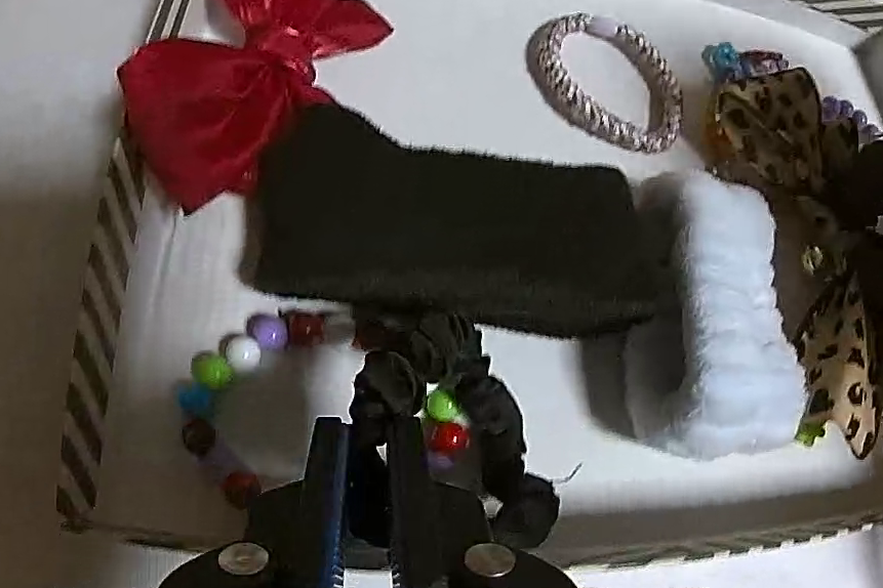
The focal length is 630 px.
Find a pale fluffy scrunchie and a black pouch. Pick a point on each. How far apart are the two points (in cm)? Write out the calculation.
Pale fluffy scrunchie: pixel (711, 371), depth ≈ 13.8 cm
Black pouch: pixel (528, 246), depth ≈ 15.7 cm
Gap across the image ≈ 5.3 cm
Depth gap = 15.7 - 13.8 = 1.9 cm
Total distance = √(gap across the image² + depth gap²) = √(5.3² + 1.9²) = 5.6 cm
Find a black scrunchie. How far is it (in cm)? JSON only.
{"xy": [414, 352], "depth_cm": 14.3}
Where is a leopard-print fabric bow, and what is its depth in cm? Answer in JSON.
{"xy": [859, 352], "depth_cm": 16.6}
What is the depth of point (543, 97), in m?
0.211
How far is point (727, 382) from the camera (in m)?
0.137
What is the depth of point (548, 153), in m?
0.203
